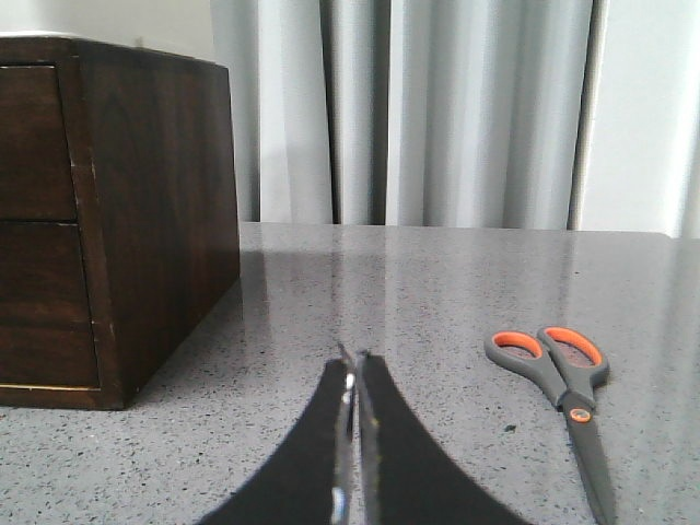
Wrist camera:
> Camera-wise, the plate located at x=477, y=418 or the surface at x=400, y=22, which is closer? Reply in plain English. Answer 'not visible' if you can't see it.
not visible
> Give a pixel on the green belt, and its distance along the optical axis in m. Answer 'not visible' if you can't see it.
not visible
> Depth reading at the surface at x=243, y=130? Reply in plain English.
The camera is separated from the surface at x=243, y=130 by 0.774 metres.
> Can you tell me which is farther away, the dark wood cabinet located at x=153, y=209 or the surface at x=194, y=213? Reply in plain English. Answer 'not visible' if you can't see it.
Of the dark wood cabinet located at x=153, y=209 and the surface at x=194, y=213, the one sitting further away is the surface at x=194, y=213.
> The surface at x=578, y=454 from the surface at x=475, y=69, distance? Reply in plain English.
The 3D distance between the surface at x=578, y=454 and the surface at x=475, y=69 comes to 0.536 metres.
